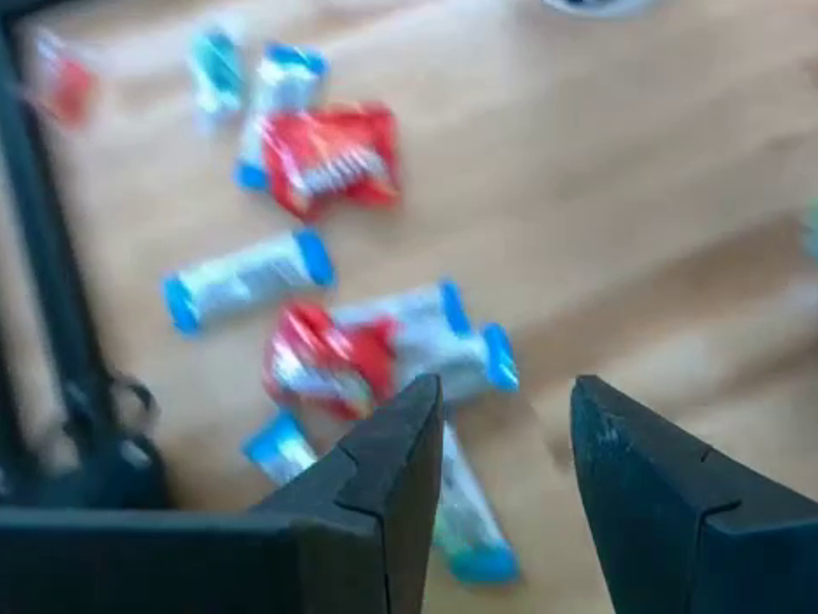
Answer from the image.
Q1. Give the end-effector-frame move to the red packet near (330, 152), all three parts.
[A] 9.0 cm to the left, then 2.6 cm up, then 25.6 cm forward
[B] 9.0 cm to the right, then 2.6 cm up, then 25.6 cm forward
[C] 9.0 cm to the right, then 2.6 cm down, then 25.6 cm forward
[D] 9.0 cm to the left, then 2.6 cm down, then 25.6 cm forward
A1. A

